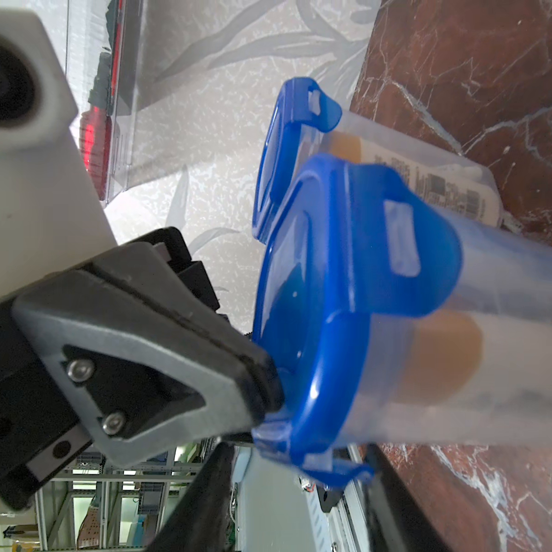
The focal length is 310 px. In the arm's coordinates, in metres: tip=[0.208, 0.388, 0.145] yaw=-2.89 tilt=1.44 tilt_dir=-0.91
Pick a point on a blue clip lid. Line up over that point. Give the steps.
Blue clip lid: pixel (363, 250)
Spot straight below the gripper: (294, 454)
Offset right in the picture: about 0.062 m
Offset up in the picture: about 0.021 m
Picture right, in the arm's axes = (cos(yaw), sin(yaw)) = (cos(-2.89), sin(-2.89)) = (-0.969, -0.249)
Picture up, in the arm's axes = (-sin(yaw), cos(yaw)) = (0.249, -0.969)
Move = offset right * picture right + offset up * picture up = 0.062 * (-0.969, -0.249) + 0.021 * (0.249, -0.969) = (-0.055, -0.036) m
New position = tip + move = (0.208, 0.388) + (-0.055, -0.036) = (0.153, 0.352) m
Length of the move = sqrt((-0.055)^2 + (-0.036)^2) = 0.066 m
Lined up to begin with (within 0.02 m)? 0.066 >= 0.02, so no
